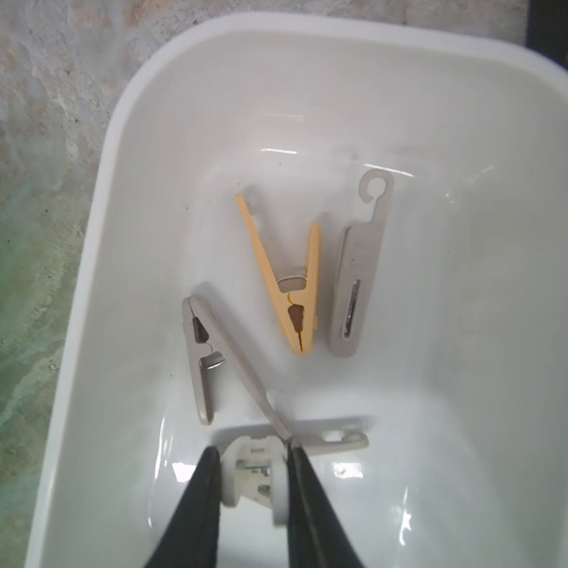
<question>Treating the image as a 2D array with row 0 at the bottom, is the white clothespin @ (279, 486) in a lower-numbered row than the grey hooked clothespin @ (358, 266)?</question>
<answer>Yes</answer>
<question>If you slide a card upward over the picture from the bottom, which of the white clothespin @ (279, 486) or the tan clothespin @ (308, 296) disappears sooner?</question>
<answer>The white clothespin</answer>
